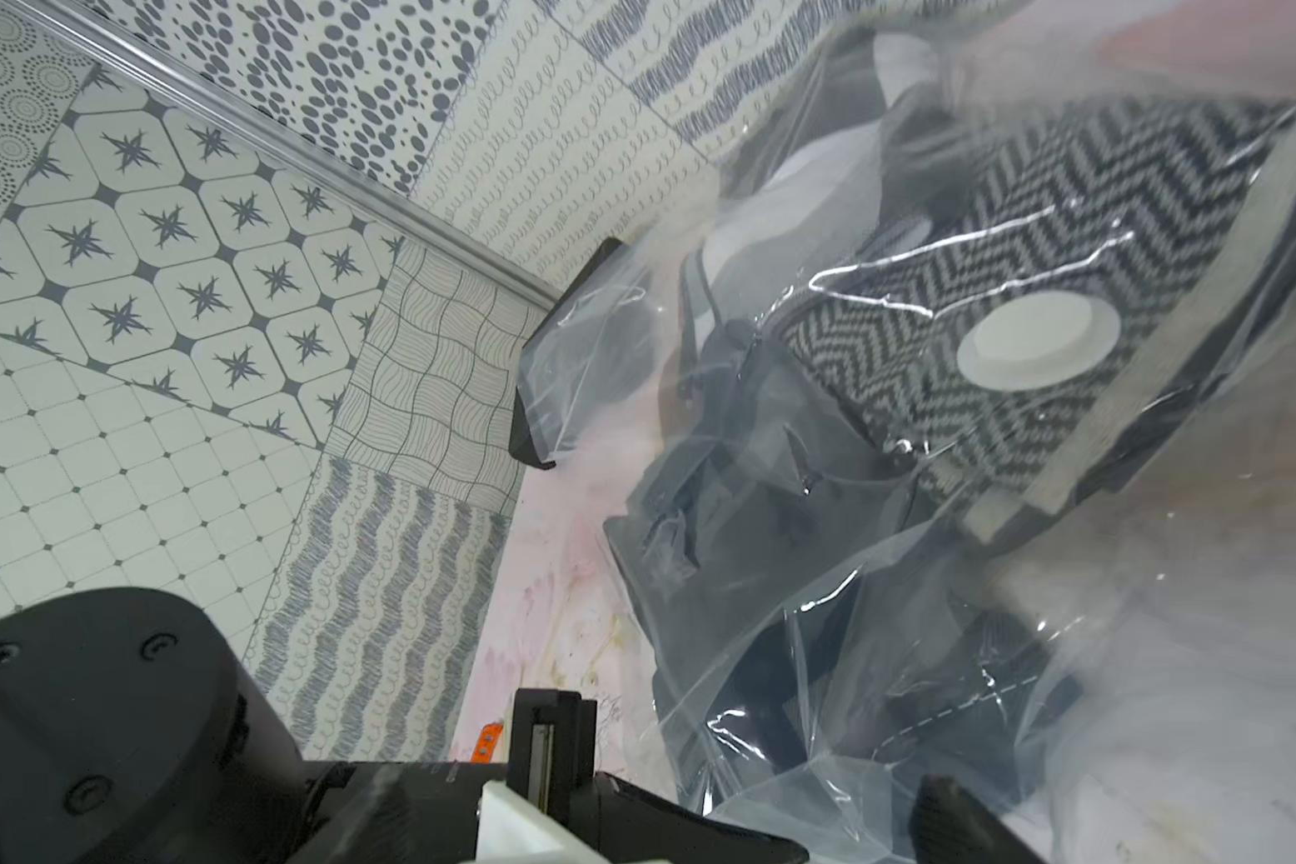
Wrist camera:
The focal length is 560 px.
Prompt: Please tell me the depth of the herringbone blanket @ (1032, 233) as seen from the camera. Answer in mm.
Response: I'd estimate 252 mm.

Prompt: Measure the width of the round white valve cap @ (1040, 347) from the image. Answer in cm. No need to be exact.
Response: It measures about 4 cm.

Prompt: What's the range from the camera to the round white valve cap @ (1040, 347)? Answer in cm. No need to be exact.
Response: Close to 23 cm.

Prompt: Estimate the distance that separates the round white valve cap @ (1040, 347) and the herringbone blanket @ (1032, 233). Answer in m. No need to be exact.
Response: approx 0.06 m

